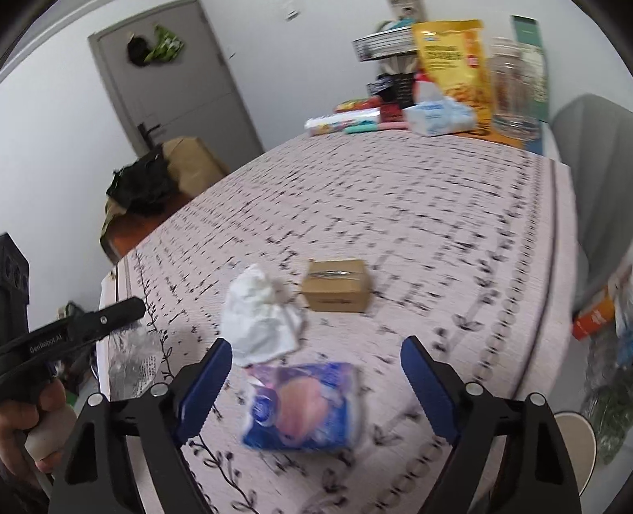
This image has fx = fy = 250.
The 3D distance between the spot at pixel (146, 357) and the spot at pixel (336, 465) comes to 150 millimeters.
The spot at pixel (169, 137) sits 1349 millimeters from the camera.
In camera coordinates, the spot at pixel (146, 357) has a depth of 142 millimeters.
